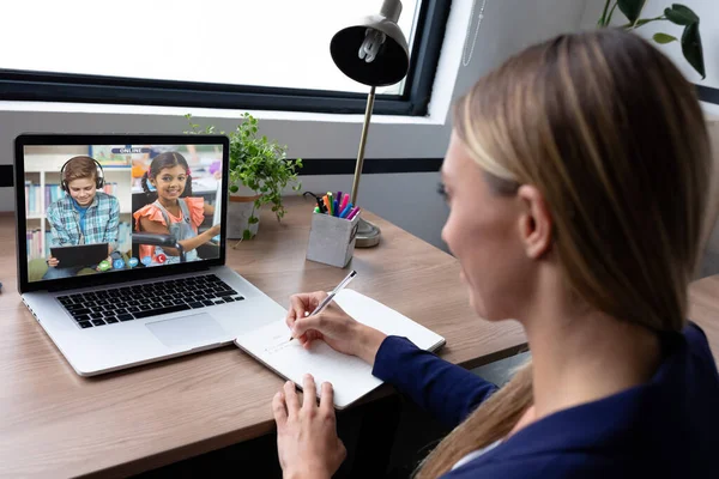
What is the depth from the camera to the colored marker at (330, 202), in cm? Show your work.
Edges: (329, 191), (333, 216)
Real span across the view: about 5.1 cm
Apparent span = sqrt((333 - 329)^2 + (216 - 191)^2) = 25 px
Focal length: about 630 px
Distance from the camera = focal length * real span / apparent span = 630 * 5.1 / 25 = 128.5 cm
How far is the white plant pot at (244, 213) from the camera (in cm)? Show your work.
Edges: (244, 187), (242, 239)
Real span across the view: about 11.2 cm
Apparent span = sqrt((244 - 242)^2 + (239 - 187)^2) = 52 px
Distance from the camera = focal length * real span / apparent span = 630 * 11.2 / 52 = 135.7 cm
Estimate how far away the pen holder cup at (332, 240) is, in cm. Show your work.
Edges: (335, 216), (328, 265)
Real span across the view: about 10.1 cm
Apparent span = sqrt((335 - 328)^2 + (265 - 216)^2) = 49 px
Distance from the camera = focal length * real span / apparent span = 630 * 10.1 / 49 = 129.9 cm
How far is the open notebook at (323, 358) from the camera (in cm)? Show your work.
Edges: (235, 341), (444, 342)
Real span across the view: about 31.3 cm
Apparent span = sqrt((444 - 235)^2 + (342 - 341)^2) = 209 px
Distance from the camera = focal length * real span / apparent span = 630 * 31.3 / 209 = 94.3 cm
